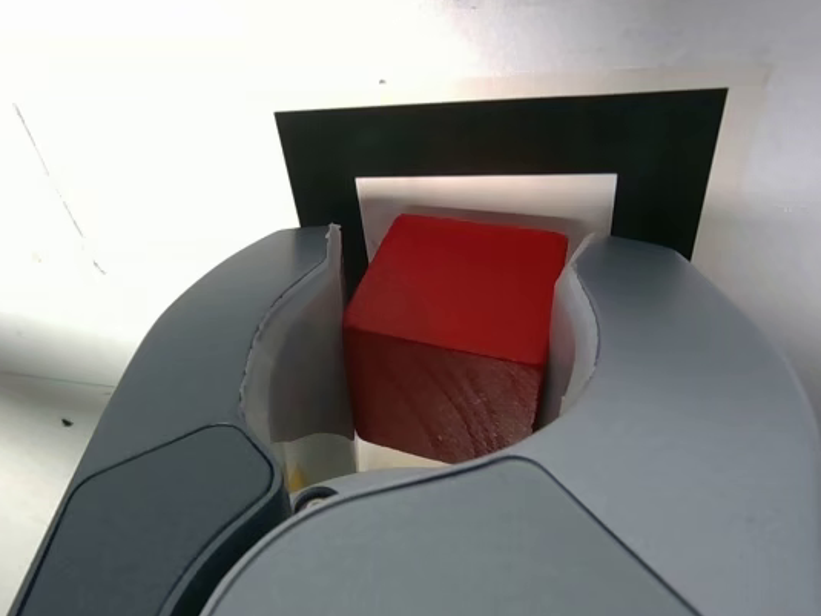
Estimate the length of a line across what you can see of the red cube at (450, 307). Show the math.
True size ≈ 5.5 cm
Endpoints: (423, 456), (467, 221)
Size in pixels = √((467 - 423)² + (456 - 221)²) = 239 px
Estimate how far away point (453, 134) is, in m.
0.138
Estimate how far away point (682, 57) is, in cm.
11.5
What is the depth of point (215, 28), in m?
0.139
